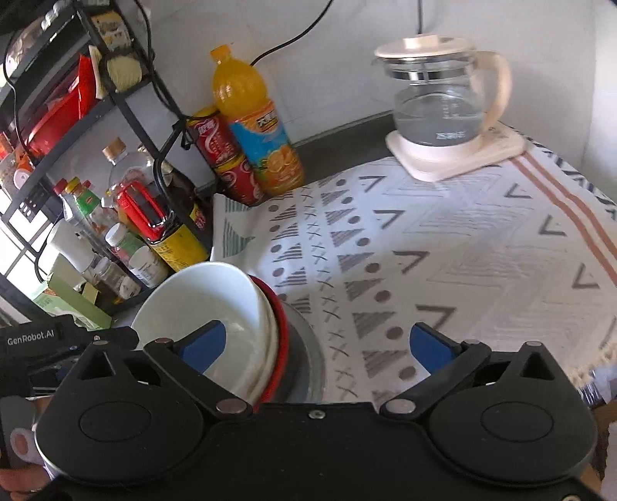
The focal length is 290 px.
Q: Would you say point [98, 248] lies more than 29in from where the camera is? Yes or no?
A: No.
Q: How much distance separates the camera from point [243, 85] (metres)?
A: 0.360m.
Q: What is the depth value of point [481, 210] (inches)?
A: 13.4in.
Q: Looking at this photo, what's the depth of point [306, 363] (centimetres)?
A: 24.2cm.
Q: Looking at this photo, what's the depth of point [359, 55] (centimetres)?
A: 42.0cm.
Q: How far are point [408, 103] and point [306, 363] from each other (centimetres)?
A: 35.4cm.
